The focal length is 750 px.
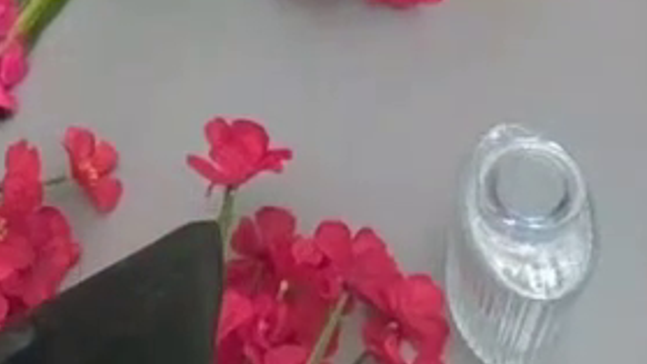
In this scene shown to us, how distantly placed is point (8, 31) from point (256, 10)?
0.121 m

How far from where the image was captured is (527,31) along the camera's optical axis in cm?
36.4

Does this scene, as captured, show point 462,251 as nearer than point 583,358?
Yes

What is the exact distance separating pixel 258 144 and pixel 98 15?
17.4 centimetres

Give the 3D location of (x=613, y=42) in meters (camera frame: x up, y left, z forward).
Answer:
(0.068, -0.143, 0.356)

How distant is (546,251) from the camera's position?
22.7 cm

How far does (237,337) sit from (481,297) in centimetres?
8.2

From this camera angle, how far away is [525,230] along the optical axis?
0.227 metres

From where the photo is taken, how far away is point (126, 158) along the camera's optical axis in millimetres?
345

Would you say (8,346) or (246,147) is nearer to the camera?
(8,346)

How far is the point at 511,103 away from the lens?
0.342m

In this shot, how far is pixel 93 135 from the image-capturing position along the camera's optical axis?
0.352m

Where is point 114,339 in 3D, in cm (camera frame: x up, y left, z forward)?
(-1.5, 2.0, 7.6)

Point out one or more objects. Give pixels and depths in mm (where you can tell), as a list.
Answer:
- grey table (631, 100): 337 mm
- clear ribbed glass vase (520, 244)

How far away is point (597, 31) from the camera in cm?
36.0

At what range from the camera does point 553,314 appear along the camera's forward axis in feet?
0.769

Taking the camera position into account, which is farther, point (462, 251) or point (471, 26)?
point (471, 26)

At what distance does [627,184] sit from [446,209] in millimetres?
79
